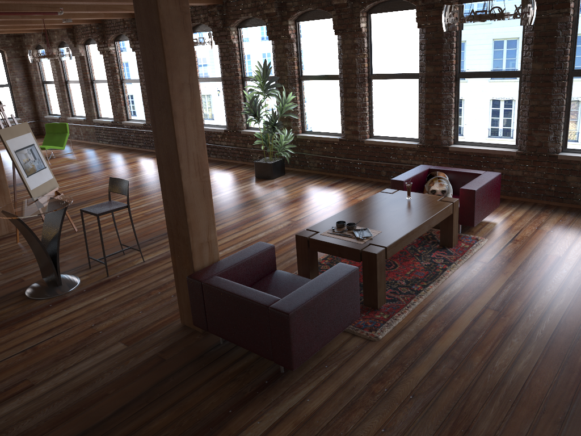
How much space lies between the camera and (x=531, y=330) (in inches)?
157

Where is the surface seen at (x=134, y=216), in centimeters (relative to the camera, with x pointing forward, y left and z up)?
(755, 235, -32)

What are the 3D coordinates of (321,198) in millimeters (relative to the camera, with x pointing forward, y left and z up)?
(7708, -474, -65)

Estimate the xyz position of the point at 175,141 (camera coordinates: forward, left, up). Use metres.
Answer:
(3.81, 0.87, 0.41)

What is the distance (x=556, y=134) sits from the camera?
21.4 feet

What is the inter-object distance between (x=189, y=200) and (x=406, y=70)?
5016mm

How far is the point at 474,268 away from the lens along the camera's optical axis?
5097 millimetres

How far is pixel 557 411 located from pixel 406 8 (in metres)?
6.01

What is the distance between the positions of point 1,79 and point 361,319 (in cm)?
1528

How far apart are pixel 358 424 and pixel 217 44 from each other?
840 centimetres

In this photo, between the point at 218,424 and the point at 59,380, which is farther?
the point at 59,380

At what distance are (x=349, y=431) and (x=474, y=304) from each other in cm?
189

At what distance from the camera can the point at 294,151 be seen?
30.1 feet

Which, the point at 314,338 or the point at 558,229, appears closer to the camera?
the point at 314,338

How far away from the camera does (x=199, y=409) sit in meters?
3.37

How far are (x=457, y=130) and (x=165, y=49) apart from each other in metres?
5.13

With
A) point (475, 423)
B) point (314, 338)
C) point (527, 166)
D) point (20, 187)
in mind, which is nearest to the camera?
point (475, 423)

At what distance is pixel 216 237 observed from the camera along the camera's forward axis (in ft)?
13.9

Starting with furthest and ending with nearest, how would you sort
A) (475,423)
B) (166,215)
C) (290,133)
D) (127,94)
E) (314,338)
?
(127,94)
(290,133)
(166,215)
(314,338)
(475,423)

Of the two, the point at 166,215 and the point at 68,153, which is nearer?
the point at 166,215

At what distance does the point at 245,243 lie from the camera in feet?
20.3

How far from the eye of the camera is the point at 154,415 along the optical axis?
132 inches

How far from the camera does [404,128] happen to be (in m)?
8.05
